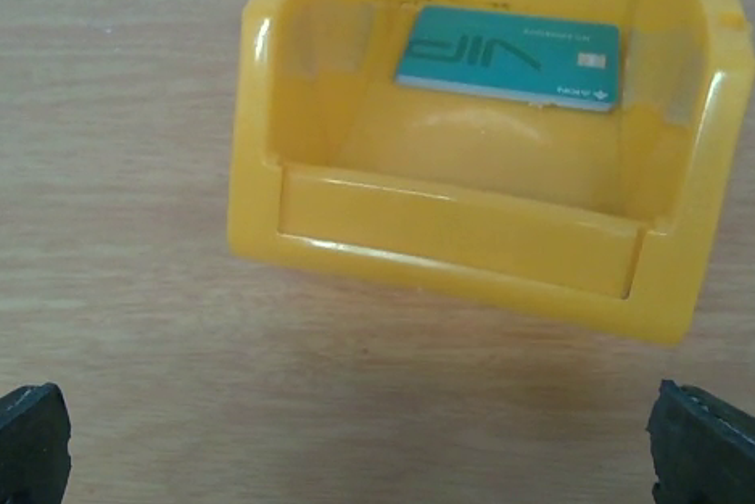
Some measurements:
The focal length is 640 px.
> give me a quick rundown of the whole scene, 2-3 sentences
An open plastic bin sits on a table near the top of the view, with a flat card lying inside it. Two dark gripper fingers show at the lower left and lower right corners. The table between the fingers is clear.
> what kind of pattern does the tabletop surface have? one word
woodgrain
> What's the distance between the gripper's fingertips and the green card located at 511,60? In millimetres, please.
roughly 199 mm
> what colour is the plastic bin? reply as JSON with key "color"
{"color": "yellow"}
